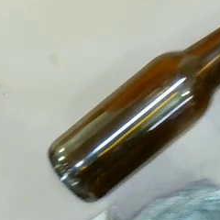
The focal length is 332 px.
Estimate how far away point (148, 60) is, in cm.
26.5
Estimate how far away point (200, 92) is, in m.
0.211
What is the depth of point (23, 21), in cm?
30.0
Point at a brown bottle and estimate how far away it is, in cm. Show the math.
Position in the image: (156, 105)
Edge pixels: (142, 68), (189, 126)
Size in pixels = sqrt((189 - 142)**2 + (126 - 68)**2) = 75 px
Actual size ~ 5.1 cm
Distance from the camera = focal length * actual size / size in pixels = 332 * 5.1 / 75 = 22.6 cm
